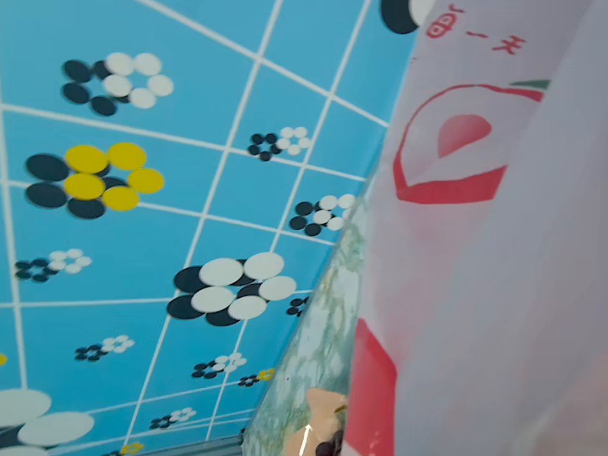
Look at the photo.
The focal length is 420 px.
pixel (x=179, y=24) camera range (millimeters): 427
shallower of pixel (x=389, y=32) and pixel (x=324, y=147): pixel (x=389, y=32)
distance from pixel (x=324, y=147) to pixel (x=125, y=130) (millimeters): 204
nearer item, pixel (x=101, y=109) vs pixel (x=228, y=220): pixel (x=101, y=109)
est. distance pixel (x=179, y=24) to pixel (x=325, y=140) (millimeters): 186
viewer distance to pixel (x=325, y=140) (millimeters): 530
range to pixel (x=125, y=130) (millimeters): 492
